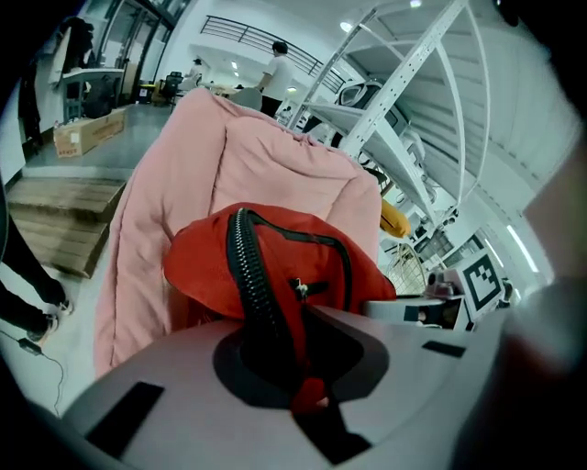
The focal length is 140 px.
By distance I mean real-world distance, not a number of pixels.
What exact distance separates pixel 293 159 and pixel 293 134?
0.078 meters

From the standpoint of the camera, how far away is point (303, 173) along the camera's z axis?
32.3 centimetres

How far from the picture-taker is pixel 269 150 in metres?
0.282

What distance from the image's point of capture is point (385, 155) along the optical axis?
0.527m

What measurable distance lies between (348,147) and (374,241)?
0.973 feet

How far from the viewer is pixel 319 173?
12.95 inches

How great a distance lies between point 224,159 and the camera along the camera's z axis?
284mm

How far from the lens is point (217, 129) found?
240 mm

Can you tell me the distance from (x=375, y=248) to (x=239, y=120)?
1.667ft

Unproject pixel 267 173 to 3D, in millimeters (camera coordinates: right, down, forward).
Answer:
(-65, -150, 306)

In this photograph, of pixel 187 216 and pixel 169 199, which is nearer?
pixel 169 199

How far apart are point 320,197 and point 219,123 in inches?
12.42

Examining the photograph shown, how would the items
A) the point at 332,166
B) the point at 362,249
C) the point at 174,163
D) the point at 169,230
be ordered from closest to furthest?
1. the point at 174,163
2. the point at 169,230
3. the point at 332,166
4. the point at 362,249

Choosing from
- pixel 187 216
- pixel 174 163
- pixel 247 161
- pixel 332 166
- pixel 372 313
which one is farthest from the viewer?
pixel 332 166

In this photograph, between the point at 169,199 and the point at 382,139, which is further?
the point at 382,139

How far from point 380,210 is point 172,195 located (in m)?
0.551

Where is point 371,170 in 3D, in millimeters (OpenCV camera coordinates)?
(791, -682, 1238)

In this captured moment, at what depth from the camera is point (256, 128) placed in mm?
262

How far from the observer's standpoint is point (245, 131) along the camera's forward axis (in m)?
0.258

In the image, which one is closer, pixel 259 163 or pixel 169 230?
pixel 169 230

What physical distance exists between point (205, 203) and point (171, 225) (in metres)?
0.093

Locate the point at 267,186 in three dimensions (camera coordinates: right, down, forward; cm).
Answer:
(-6.7, -12.2, 32.5)

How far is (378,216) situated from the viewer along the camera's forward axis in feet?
1.340
